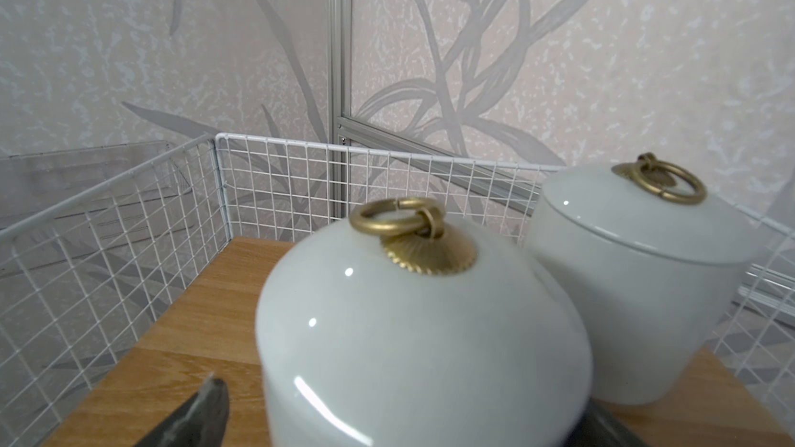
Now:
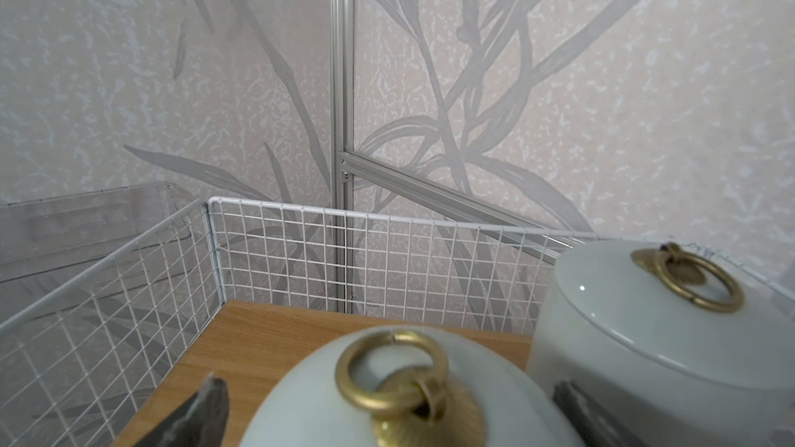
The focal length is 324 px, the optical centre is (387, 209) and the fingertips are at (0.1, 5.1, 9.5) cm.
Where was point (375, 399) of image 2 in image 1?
[386, 225]
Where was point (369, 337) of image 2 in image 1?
[377, 202]
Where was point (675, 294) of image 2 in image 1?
[647, 191]
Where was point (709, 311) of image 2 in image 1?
[675, 203]
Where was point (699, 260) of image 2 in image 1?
[671, 167]
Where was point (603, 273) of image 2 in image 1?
[588, 186]
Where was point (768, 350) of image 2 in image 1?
[723, 233]
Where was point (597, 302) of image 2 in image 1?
[582, 207]
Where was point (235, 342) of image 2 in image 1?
[244, 269]
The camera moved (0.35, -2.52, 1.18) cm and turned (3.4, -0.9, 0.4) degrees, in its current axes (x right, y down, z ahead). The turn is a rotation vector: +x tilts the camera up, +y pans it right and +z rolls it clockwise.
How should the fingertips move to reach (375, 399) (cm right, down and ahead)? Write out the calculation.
In image 1: (386, 225)
Lens distortion: small
Corrected for the turn = (386, 225) rotated by (-3.4, 0.9, -0.4) degrees = (391, 244)
Parallax in y = 244 - 399 = -155 px
Pixels from centre = 244 - 209 = 35 px
Depth = (focal length * move down - pixels from centre * move ahead) / parallax = (324 * (-2.52) - 35 * 1.18) / (-155) = (-816.48 - 41.3) / (-155) = -857.78 / (-155) = 5.5 cm
Right of the camera ≈ -0.2 cm
Down from the camera ≈ 3.0 cm
Offset = (right, down, depth) - fingertips = (-0.2, 3.0, 5.5) - (0.1, 5.1, 9.5) = (-0.3, -2.1, -4.0) cm
Between the fingers? no
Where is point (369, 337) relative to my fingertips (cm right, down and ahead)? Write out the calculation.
In image 1: (377, 202)
Lens distortion: small
Corrected for the turn = (377, 202) rotated by (-3.4, 0.9, -0.4) degrees = (382, 221)
Parallax in y = 221 - 337 = -116 px
Pixels from centre = 221 - 209 = 12 px
Depth = (focal length * move down - pixels from centre * move ahead) / parallax = (324 * (-2.52) - 12 * 1.18) / (-116) = (-816.48 - 14.16) / (-116) = -830.64 / (-116) = 7.2 cm
Right of the camera = (x - centre x) * depth / focal length = (369 - 387) * 7.2 / 324 = -0.4 cm
Down from the camera = (y - centre y) * depth / focal length = (337 - 209) * 7.2 / 324 = 2.8 cm
Offset = (right, down, depth) - fingertips = (-0.4, 2.8, 7.2) - (0.1, 5.1, 9.5) = (-0.5, -2.3, -2.3) cm
Between the fingers? no
